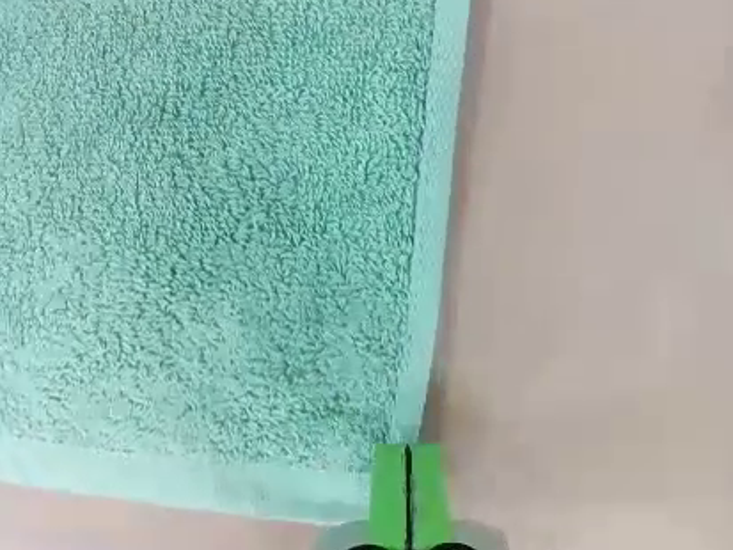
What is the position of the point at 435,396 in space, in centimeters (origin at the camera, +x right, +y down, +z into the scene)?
(1.8, 3.2, 16.6)

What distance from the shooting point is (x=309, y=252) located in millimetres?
156

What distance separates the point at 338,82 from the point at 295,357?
69 millimetres

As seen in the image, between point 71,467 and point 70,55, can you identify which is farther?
point 71,467

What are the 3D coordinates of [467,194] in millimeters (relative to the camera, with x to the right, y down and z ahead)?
(24, -20, 153)

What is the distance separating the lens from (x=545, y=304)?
0.16m

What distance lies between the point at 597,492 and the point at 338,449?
7.7cm

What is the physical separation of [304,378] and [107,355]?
0.177ft

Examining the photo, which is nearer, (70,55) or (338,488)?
(70,55)

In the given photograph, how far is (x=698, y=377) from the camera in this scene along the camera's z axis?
164mm

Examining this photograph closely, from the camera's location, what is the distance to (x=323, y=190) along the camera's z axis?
15.2 centimetres

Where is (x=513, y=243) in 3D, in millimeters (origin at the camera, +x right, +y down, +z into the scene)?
(36, -8, 156)

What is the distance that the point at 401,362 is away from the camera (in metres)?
0.16

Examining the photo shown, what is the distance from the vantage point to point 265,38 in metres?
0.14

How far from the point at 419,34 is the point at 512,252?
0.188 feet

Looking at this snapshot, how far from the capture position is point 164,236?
0.509 ft

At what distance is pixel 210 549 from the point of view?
0.585 feet

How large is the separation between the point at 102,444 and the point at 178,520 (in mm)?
32

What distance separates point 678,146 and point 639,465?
0.09 meters

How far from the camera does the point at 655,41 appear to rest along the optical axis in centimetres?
14.3
